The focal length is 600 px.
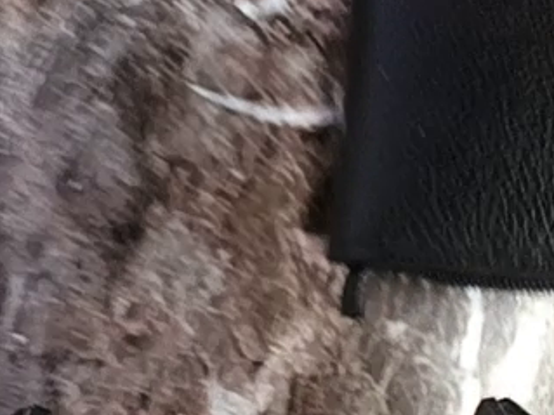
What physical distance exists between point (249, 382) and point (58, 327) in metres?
0.059

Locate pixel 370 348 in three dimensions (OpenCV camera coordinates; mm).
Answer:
(26, 39, 161)

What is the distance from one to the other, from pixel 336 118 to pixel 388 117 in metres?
0.031

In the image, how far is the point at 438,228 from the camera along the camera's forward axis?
0.134m

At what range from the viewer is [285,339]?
16.3 centimetres

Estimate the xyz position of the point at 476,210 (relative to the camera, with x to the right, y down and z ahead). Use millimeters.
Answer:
(46, 2, 132)

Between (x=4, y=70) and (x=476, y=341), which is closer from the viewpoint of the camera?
(x=476, y=341)

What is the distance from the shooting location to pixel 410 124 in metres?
0.139

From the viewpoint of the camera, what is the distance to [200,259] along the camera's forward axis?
0.169 m

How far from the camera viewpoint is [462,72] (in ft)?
0.449

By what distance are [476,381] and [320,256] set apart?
0.187ft

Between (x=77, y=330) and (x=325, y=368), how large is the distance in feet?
0.239

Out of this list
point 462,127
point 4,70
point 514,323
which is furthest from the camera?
point 4,70

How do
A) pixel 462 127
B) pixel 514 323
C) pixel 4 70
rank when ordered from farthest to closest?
pixel 4 70
pixel 514 323
pixel 462 127

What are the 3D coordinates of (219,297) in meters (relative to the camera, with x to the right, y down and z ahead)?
(-0.016, 0.026, 0.167)

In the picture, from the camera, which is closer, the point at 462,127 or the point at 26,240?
the point at 462,127

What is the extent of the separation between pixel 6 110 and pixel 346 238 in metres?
0.120

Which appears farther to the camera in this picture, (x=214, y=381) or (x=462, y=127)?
(x=214, y=381)

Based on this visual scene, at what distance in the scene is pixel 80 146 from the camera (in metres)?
0.178

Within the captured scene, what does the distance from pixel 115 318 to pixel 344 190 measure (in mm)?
76

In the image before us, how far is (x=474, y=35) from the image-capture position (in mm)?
137

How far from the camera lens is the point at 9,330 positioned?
17.0cm

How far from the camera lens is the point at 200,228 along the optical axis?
0.170m
